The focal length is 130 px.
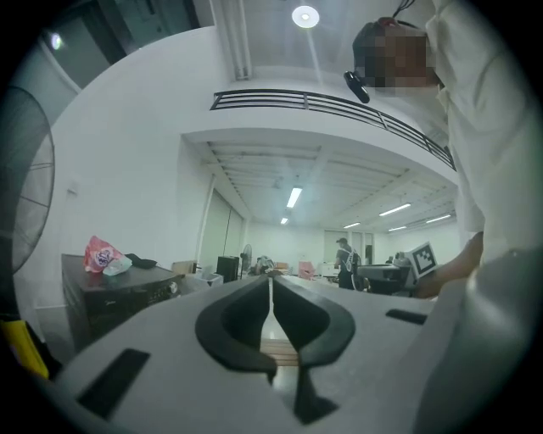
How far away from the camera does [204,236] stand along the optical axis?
269.6 centimetres

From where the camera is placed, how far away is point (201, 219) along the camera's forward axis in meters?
2.238

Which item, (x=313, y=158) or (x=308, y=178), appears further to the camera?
(x=308, y=178)

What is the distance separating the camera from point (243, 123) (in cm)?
133.5

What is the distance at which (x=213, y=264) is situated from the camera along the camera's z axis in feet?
10.621

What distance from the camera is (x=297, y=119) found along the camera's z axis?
1327mm

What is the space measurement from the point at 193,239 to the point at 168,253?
2.056ft

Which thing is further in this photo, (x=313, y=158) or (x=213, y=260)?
(x=213, y=260)

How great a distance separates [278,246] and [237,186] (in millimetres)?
4093

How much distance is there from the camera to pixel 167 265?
4.539 ft

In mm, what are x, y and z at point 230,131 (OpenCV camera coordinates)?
(-517, -1030, 1378)

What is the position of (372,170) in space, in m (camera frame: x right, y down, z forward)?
(2.025, -0.885, 2.102)

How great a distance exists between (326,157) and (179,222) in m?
2.418

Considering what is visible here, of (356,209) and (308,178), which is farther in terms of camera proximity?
(356,209)

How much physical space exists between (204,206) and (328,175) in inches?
102.76

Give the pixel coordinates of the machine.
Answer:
[118, 292]

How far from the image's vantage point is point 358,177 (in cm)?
241.1

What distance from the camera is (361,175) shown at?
2.326 m
